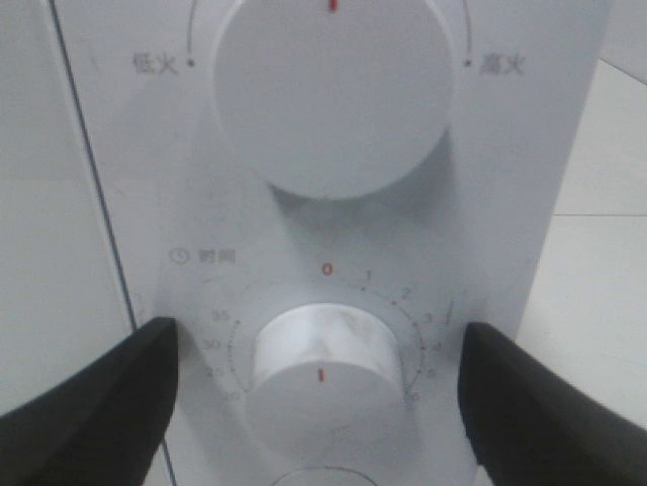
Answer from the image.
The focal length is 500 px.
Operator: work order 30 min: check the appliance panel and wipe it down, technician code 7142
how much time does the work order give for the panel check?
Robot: the work order gives 30 min.
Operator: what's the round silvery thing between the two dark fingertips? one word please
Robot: knob
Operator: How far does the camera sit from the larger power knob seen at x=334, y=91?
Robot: 7.5 centimeters
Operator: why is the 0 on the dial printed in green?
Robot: the 0 isn't green, it's printed in red.
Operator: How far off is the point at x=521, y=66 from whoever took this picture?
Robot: 8.9 centimeters
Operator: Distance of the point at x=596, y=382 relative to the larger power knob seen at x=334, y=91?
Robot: 25.1 centimeters
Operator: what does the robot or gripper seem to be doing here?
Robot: it seems to be reaching in to turn a dial on an appliance's control panel.
